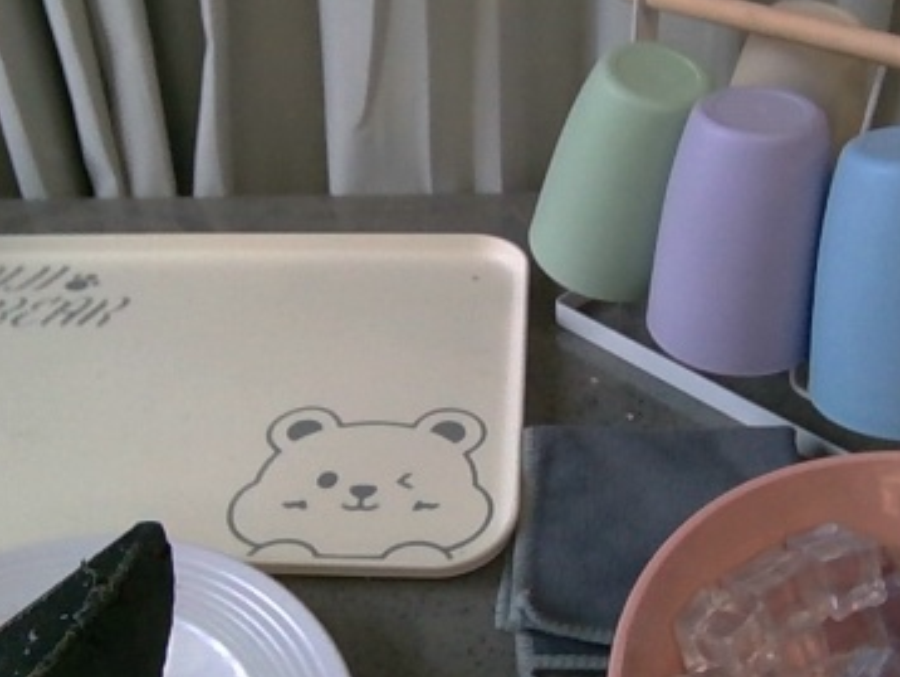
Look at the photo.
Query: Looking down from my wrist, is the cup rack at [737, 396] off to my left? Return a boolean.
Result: False
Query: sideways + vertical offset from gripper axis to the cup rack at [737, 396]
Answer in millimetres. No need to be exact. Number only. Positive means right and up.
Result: [99, -191]
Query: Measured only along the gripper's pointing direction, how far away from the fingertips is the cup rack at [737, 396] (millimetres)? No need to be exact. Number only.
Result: 314
